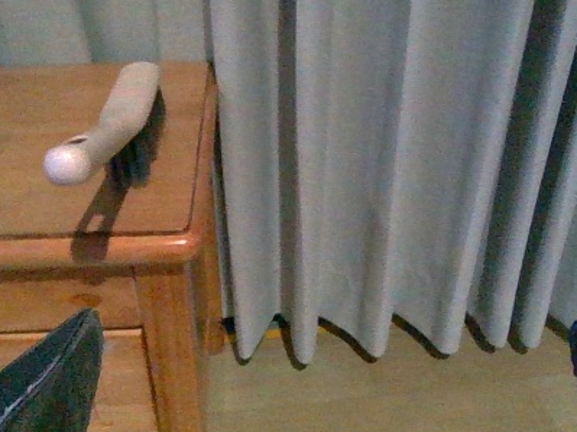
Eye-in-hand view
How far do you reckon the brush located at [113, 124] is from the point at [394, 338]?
I get 76 cm.
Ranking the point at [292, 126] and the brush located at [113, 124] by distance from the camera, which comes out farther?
the point at [292, 126]
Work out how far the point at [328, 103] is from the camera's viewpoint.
That's 76 cm.
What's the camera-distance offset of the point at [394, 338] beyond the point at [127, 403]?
Looks like 51 cm.
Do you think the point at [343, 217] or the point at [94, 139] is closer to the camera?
The point at [94, 139] is nearer the lens.
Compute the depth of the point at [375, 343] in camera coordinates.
Looks like 95 cm.
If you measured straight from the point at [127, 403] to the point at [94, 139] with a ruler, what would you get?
Best guess: 28 cm.
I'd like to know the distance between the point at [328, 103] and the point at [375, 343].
Looks like 41 cm.
